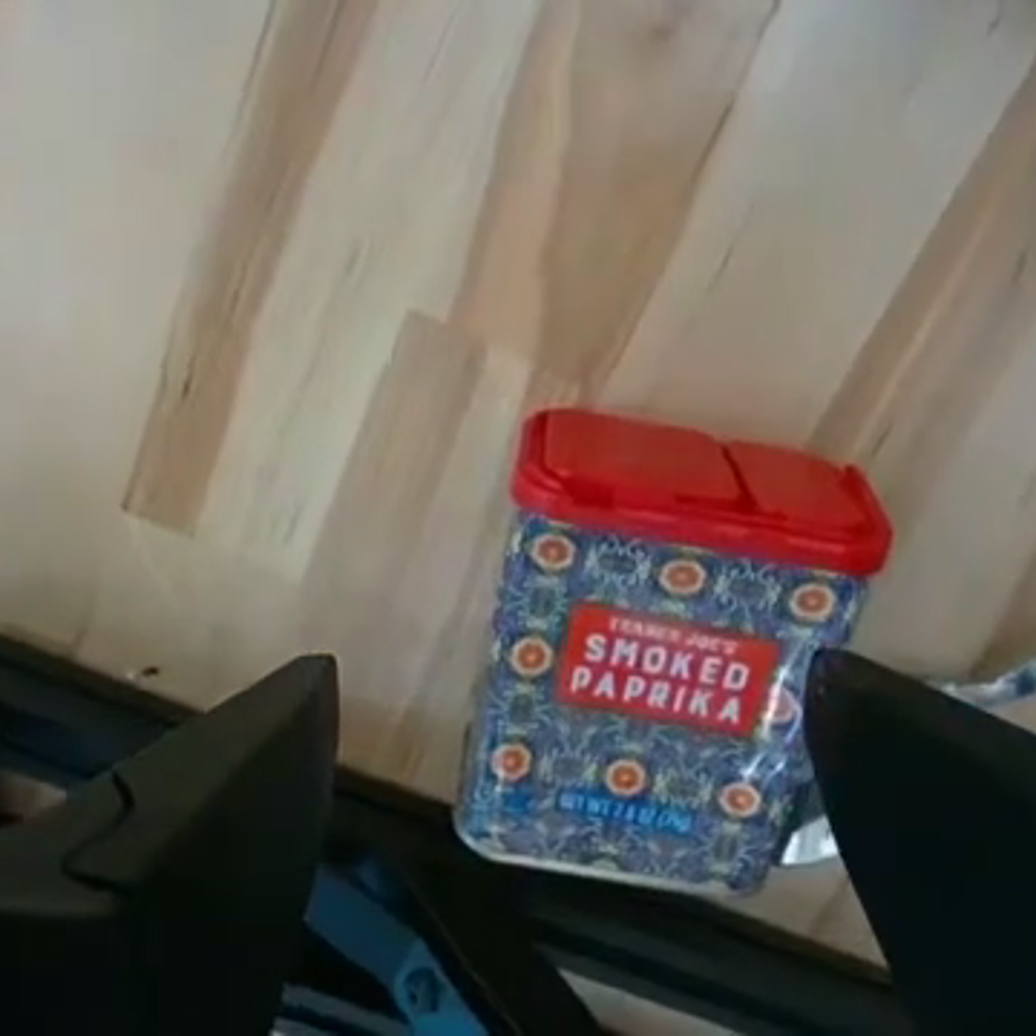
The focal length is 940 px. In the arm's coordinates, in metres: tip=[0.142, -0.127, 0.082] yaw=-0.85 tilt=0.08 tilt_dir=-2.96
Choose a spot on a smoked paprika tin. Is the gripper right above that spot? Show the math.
Smoked paprika tin: at (694, 548)
Where the gripper would land: (562, 518)
Error right in the picture ≈ 0.022 m
Error up in the picture ≈ -0.005 m
Picture right, in the arm's axes = (cos(yaw), sin(yaw)) = (cos(-0.85), sin(-0.85)) = (0.660, -0.751)
Picture up, in the arm's axes = (-sin(yaw), cos(yaw)) = (0.751, 0.660)
Move = error right × picture right + error up × picture up = 0.022 × (0.660, -0.751) + (-0.005) × (0.751, 0.660) = (0.011, -0.020) m
New position = tip + move = (0.142, -0.127) + (0.011, -0.020) = (0.153, -0.147) m
Distance to move = √(0.011² + (-0.020)²) = 0.023 m
Lined up (within 0.02 m)? 0.023 ≥ 0.02, so no
